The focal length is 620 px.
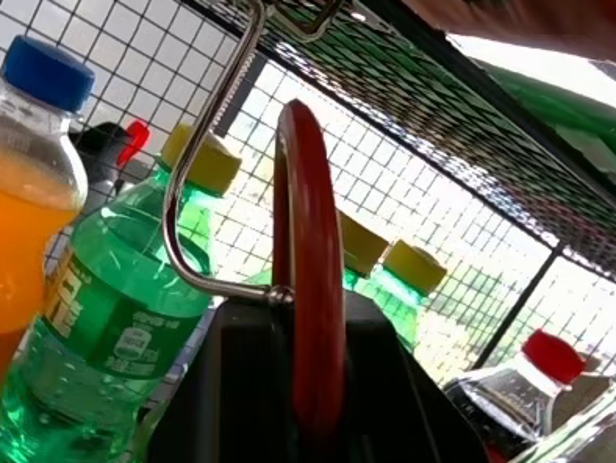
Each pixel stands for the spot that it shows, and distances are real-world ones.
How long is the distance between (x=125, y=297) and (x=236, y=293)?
165mm

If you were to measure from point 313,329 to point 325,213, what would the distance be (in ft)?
0.04

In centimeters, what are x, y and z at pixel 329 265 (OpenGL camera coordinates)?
(0.2, -0.4, -6.6)

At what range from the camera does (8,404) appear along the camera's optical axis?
0.25 metres

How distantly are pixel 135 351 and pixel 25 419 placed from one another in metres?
0.06

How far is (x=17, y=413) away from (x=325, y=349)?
0.23 metres

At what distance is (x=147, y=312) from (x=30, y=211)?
0.06m

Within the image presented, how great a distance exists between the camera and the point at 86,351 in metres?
0.24

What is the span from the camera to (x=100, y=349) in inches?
9.43

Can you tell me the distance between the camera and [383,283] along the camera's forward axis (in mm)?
331

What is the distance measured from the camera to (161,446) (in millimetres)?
65

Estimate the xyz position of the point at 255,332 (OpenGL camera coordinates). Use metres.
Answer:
(-0.006, -0.012, -0.072)

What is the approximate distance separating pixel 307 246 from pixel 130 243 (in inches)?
7.22

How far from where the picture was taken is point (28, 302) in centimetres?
22.1

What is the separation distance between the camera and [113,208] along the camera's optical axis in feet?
0.81

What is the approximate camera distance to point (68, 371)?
243 millimetres

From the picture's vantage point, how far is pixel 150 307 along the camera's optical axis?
238 millimetres

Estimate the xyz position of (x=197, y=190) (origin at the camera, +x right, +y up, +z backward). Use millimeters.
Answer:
(-44, 17, -245)
